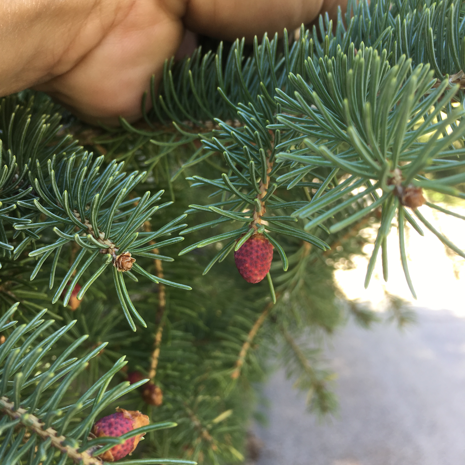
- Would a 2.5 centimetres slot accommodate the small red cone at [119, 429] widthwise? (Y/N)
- Y
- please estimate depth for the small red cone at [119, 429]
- Roughly 4.6 inches
